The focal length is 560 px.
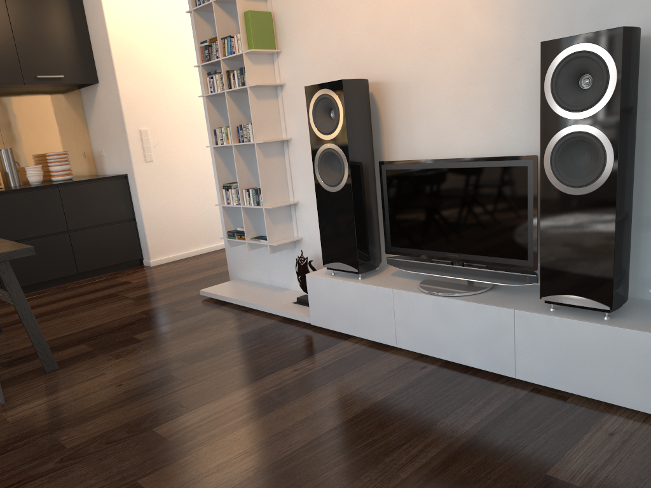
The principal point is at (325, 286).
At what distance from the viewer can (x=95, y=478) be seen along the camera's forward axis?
6.57ft

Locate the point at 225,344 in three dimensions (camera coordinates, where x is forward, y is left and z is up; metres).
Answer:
(3.18, 0.57, -0.33)

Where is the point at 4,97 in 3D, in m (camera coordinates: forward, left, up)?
(5.14, 2.94, 1.73)

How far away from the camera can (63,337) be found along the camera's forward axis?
141 inches

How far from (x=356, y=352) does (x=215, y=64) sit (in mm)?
2144

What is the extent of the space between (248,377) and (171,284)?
7.18ft

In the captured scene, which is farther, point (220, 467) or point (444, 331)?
point (444, 331)

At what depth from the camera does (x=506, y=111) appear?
247 cm

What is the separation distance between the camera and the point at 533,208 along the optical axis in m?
2.29

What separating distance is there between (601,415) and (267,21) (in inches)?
108

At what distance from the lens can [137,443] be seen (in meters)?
2.20

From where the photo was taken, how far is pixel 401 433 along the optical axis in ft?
6.85

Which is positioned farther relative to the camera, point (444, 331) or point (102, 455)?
point (444, 331)

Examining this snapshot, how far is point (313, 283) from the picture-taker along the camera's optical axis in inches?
125

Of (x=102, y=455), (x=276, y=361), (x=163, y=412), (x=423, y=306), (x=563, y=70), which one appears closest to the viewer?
(x=563, y=70)

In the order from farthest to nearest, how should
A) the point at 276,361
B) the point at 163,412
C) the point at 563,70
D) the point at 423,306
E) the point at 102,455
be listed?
the point at 276,361 → the point at 423,306 → the point at 163,412 → the point at 102,455 → the point at 563,70

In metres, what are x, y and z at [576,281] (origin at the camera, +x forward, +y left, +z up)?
(2.10, -0.94, 0.02)

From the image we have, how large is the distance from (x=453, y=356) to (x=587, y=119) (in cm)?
115

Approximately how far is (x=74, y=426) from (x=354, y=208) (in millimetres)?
1632

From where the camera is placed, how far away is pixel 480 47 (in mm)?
2477

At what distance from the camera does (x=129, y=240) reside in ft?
17.7

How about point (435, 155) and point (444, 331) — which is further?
point (435, 155)

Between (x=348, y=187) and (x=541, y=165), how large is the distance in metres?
1.01
